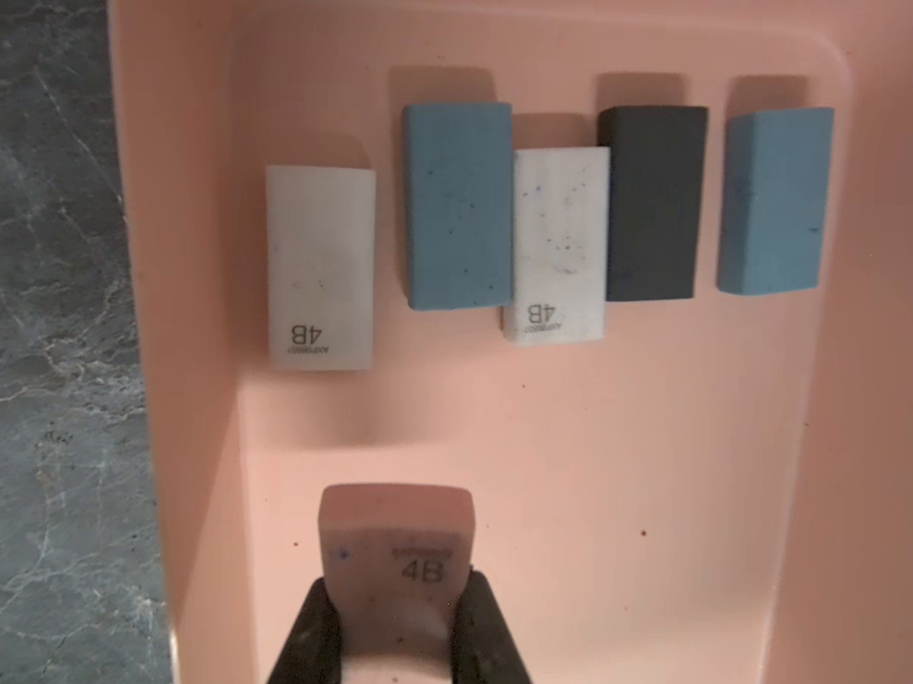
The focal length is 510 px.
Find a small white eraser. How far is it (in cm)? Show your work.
Pixel: (318, 201)
Opposite edges: (268, 267), (373, 267)
Apparent span = 373 - 268 = 105 px
Actual span ≈ 2.4 cm
Depth = focal length × actual span / apparent span = 510 × 2.4 / 105 = 11.7 cm
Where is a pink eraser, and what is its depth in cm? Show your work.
Pixel: (398, 533)
Opposite edges: (328, 595), (460, 595)
Apparent span = 460 - 328 = 132 px
Actual span ≈ 2.1 cm
Depth = focal length × actual span / apparent span = 510 × 2.1 / 132 = 8.1 cm
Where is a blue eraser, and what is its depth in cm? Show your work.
Pixel: (458, 135)
Opposite edges: (407, 207), (513, 204)
Apparent span = √((513 - 407)² + (207 - 204)²) = 106 px
Actual span ≈ 2.4 cm
Depth = focal length × actual span / apparent span = 510 × 2.4 / 106 = 11.5 cm
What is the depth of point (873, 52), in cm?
12.5
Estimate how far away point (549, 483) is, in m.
0.14
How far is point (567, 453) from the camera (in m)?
0.14
